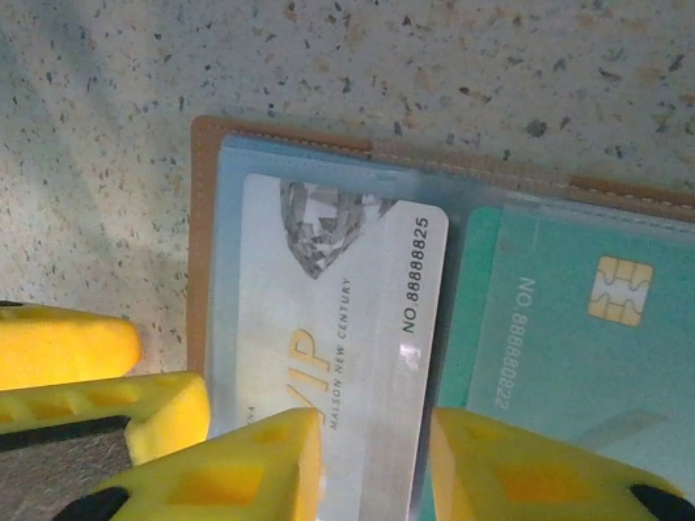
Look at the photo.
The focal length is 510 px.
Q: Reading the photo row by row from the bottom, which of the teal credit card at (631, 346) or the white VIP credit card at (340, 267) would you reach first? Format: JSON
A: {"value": "the teal credit card"}
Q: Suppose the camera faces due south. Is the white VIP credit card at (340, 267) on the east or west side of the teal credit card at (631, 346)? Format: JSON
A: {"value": "east"}
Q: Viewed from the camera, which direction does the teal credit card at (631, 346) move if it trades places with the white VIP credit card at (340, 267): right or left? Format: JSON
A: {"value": "left"}
